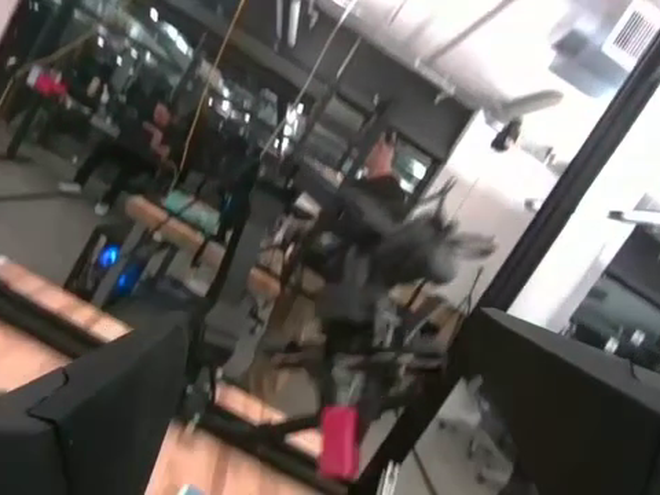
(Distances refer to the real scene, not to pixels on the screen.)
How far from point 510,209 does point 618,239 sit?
0.977 metres

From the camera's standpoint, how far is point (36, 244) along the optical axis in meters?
2.921

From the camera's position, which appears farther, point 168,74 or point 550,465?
point 168,74

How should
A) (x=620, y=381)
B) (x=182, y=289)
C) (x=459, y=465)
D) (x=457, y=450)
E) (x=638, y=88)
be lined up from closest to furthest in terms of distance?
(x=620, y=381)
(x=638, y=88)
(x=182, y=289)
(x=459, y=465)
(x=457, y=450)

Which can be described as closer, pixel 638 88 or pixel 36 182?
pixel 638 88

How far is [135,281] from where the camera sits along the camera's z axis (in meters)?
2.475

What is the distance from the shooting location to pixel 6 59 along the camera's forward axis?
424.0cm

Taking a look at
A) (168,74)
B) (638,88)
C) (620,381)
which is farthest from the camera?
(168,74)

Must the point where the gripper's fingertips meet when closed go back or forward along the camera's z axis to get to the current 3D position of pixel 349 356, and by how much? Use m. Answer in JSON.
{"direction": "forward", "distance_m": 0.322}

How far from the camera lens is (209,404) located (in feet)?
2.407

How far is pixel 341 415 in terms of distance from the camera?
15.51 inches

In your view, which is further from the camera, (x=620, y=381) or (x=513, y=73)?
(x=513, y=73)

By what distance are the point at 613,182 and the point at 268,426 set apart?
425.7cm

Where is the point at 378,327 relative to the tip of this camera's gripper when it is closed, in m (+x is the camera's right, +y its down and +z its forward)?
(0.045, 0.058, 0.326)

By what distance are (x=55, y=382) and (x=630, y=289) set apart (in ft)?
17.543

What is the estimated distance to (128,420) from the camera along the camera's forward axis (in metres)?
0.074

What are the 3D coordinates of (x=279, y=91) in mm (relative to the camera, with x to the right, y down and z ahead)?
(-532, -1633, 4653)

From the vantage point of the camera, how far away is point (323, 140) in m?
4.812

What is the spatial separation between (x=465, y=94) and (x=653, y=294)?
106.62 inches

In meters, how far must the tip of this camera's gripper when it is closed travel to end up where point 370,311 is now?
0.333

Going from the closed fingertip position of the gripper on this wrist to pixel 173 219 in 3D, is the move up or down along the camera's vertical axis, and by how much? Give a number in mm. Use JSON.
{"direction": "up", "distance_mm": 152}

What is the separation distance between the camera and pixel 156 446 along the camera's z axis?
85 mm

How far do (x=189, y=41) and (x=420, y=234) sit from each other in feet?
15.672

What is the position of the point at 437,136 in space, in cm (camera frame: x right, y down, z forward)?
(116.0, -119.9, 494.2)

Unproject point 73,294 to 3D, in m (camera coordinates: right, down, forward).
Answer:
(-1.416, 0.262, 2.349)

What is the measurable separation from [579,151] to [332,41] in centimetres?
452.3

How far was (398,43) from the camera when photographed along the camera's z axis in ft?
15.506
